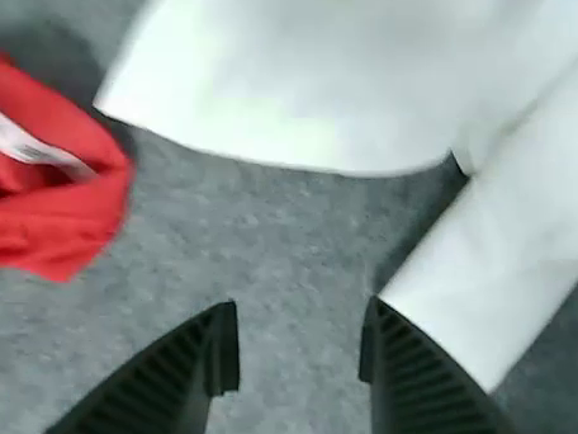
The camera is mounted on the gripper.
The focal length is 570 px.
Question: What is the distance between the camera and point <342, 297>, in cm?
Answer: Approximately 24.3 centimeters.

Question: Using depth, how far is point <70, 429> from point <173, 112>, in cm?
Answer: Approximately 16.3 centimeters.

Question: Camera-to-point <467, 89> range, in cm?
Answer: Approximately 22.4 centimeters.

